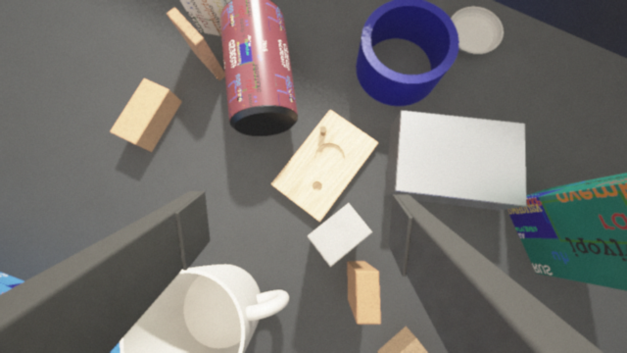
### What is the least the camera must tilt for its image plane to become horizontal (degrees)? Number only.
11

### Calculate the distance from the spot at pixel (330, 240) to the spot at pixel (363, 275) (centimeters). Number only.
3

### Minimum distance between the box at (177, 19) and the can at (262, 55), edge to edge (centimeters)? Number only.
1

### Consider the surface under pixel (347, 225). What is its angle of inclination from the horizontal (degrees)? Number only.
0

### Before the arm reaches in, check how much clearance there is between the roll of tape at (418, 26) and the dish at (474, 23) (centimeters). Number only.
2

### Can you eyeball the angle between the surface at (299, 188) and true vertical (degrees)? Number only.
90

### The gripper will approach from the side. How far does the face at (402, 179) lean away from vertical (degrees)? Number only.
89

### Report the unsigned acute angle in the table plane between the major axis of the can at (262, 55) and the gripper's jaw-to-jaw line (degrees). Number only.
80

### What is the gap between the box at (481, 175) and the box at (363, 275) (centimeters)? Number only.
7

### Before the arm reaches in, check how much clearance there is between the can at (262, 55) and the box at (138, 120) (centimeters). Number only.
6

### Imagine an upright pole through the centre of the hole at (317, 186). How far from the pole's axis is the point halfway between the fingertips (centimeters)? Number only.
4

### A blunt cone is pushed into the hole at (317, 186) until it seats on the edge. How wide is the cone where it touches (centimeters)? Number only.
1

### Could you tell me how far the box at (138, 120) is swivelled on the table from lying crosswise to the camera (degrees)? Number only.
64

